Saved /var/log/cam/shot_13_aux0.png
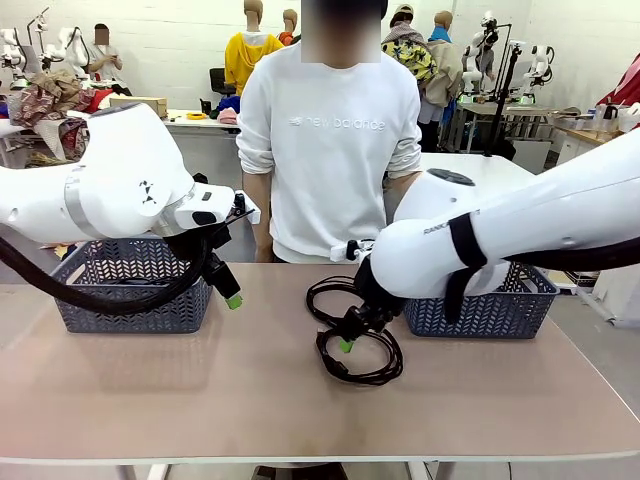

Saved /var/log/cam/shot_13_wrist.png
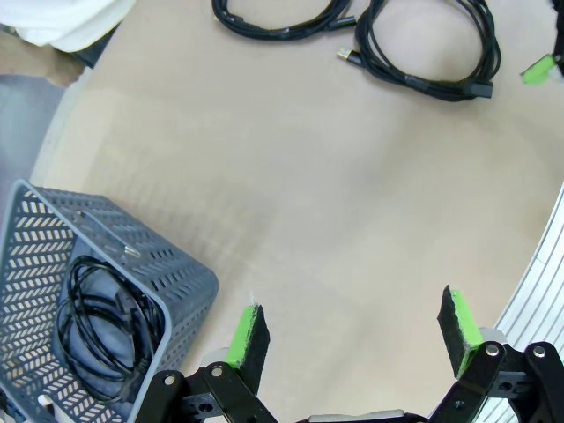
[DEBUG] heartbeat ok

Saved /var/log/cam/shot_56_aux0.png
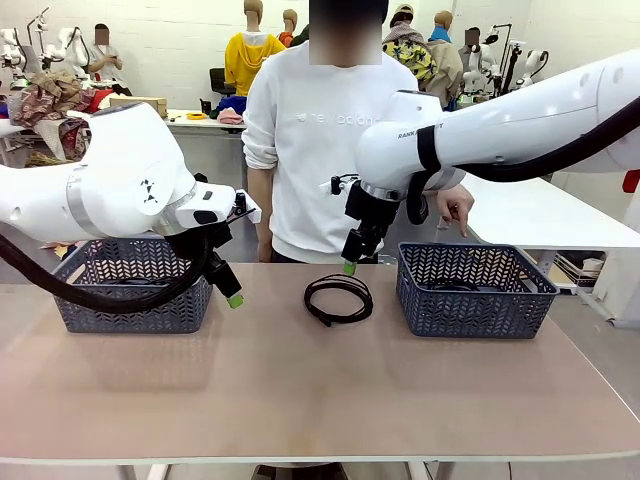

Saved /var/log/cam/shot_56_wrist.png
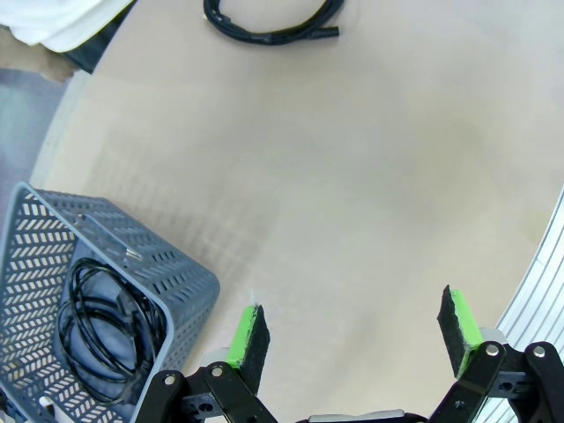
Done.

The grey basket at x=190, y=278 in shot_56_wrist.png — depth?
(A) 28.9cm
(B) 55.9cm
(A) 28.9cm
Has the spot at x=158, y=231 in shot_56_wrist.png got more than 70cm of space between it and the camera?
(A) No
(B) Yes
(A) No
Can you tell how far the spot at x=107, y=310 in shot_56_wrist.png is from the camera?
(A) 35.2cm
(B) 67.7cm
(A) 35.2cm
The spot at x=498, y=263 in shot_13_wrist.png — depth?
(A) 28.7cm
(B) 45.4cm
(A) 28.7cm
